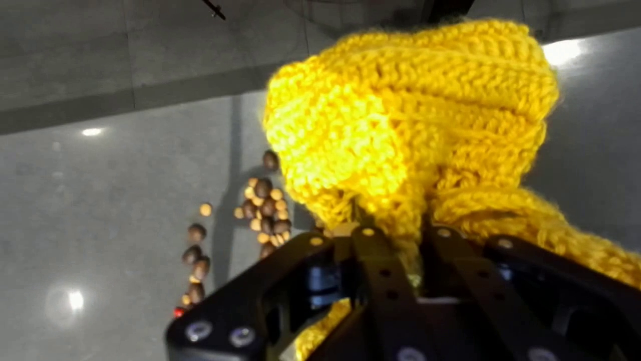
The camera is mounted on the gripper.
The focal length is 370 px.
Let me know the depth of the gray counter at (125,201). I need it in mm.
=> 206 mm.
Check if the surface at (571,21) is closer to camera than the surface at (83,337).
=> Nope.
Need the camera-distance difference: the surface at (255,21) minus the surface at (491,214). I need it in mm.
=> 1031 mm.
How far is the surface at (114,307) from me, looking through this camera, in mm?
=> 209 mm.
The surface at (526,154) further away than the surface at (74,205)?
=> Nope.
